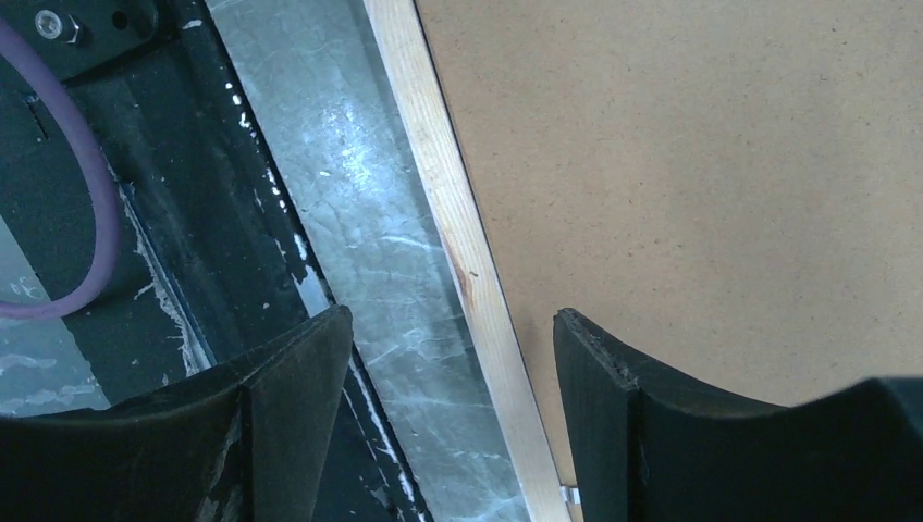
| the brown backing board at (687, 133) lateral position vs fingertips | right: 81 mm |
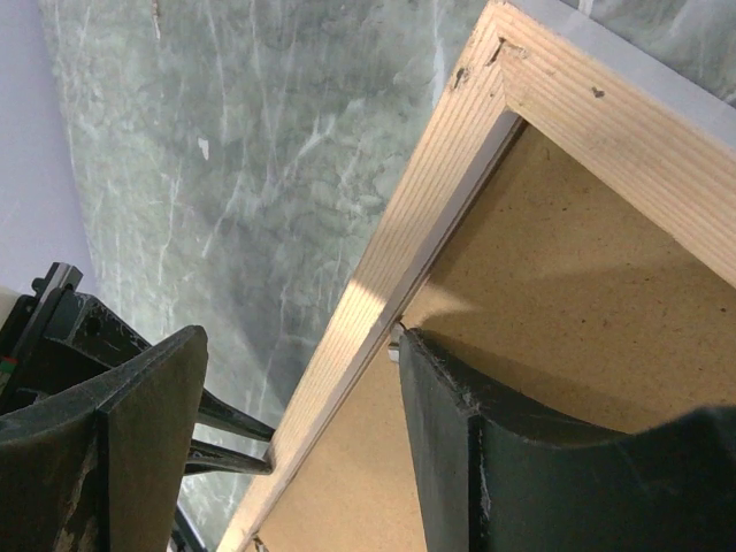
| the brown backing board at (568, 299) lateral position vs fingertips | right: 61 mm |
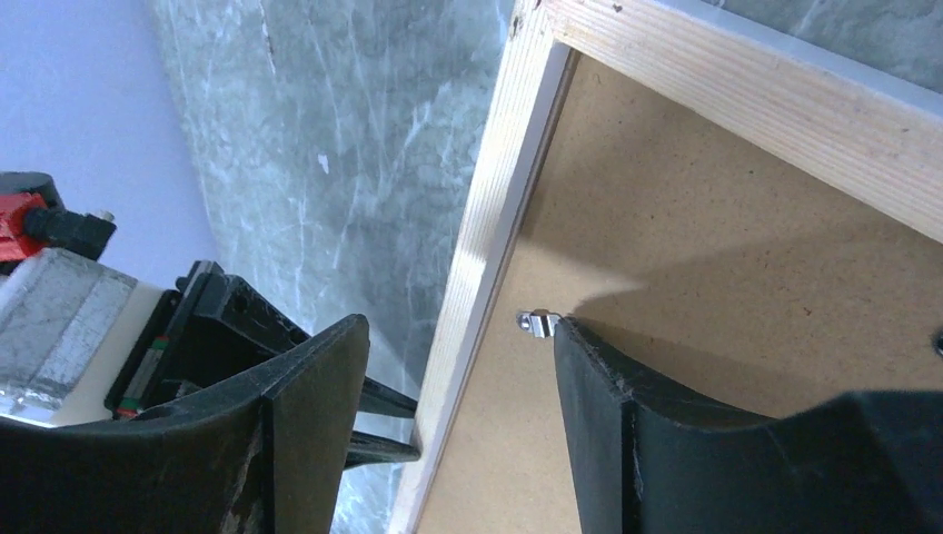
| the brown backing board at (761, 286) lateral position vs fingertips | right: 70 mm |
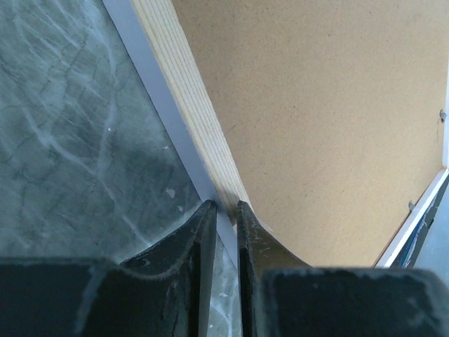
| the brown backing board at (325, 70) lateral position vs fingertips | right: 61 mm |
